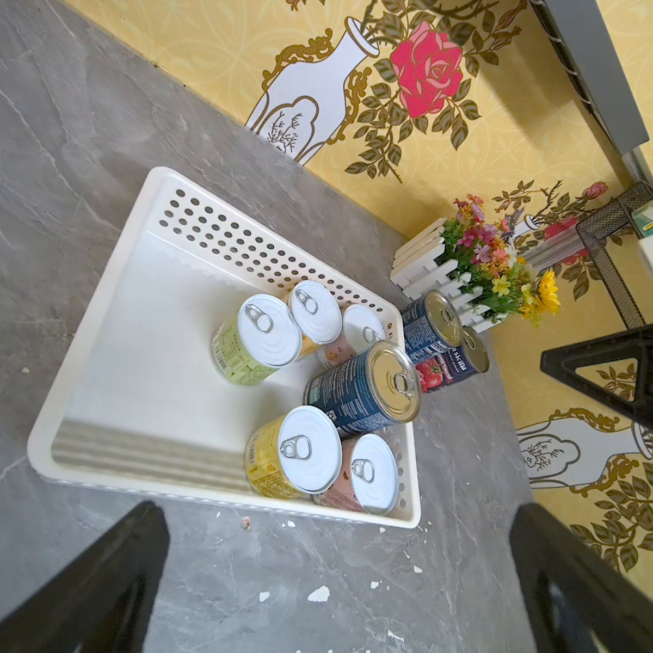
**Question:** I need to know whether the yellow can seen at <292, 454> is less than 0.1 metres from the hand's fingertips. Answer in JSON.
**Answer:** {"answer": false}

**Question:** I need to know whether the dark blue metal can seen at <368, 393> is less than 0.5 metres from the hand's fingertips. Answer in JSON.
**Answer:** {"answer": true}

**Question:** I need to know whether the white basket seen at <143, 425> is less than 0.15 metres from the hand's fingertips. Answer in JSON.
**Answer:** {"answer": false}

